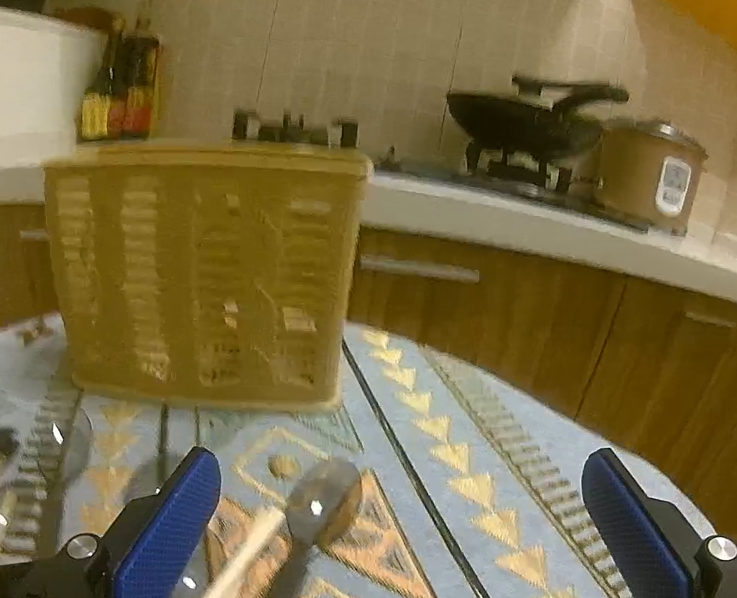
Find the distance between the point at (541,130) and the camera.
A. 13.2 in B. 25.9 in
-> B.
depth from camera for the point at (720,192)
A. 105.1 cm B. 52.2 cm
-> A.
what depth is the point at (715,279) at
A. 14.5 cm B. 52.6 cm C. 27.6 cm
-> B.
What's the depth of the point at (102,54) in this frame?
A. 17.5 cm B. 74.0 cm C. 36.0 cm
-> B.
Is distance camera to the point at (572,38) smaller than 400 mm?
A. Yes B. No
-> B.
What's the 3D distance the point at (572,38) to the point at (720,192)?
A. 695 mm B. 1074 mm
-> A.
